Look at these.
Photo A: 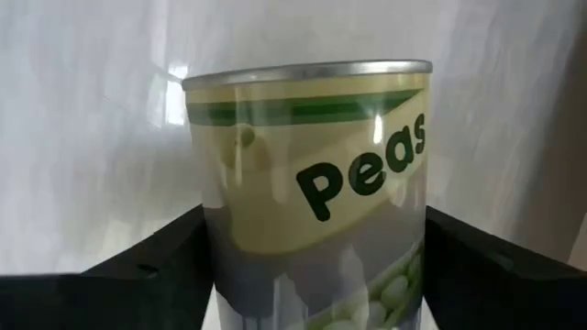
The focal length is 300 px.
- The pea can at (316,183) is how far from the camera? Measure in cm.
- About 6.5 cm.
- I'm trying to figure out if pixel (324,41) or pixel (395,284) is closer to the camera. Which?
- Pixel (395,284).
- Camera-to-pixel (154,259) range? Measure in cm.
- About 6.4 cm.
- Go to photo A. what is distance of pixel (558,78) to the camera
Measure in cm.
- About 14.7 cm.
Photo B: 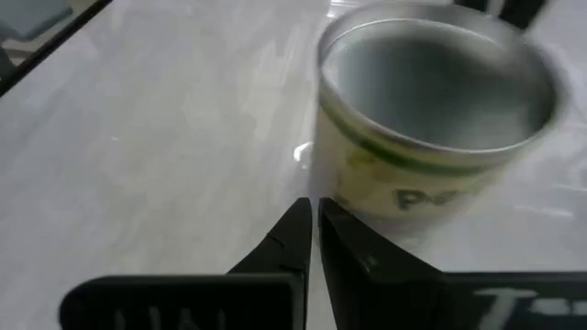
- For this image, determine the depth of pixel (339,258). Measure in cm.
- About 7.7 cm.
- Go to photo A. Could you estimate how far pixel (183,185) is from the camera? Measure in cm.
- About 12.6 cm.
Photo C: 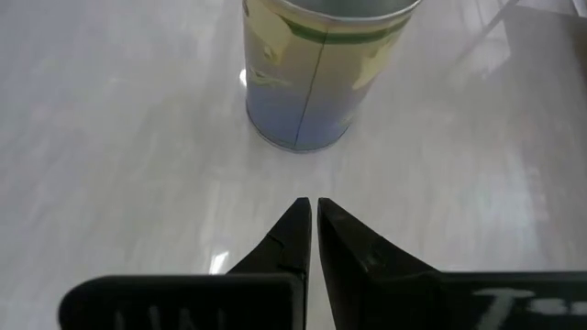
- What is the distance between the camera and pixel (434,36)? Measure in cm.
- About 22.5 cm.
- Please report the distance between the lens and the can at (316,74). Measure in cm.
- About 11.9 cm.
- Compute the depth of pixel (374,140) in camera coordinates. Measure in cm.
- About 18.6 cm.
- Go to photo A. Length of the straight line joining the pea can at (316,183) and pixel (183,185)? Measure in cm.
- About 7.9 cm.
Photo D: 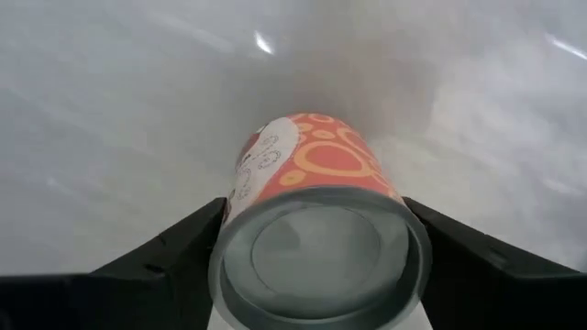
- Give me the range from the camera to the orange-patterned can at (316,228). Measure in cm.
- About 8.4 cm.
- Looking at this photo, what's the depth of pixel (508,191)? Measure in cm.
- About 15.5 cm.
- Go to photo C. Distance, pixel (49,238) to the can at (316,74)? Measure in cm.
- About 15.3 cm.
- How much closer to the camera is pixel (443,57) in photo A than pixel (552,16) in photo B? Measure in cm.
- 16.4 cm.
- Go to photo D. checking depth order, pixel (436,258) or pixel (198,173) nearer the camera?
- Pixel (436,258).
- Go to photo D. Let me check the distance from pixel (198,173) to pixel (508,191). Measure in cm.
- About 16.9 cm.
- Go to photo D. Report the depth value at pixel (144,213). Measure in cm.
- About 19.5 cm.
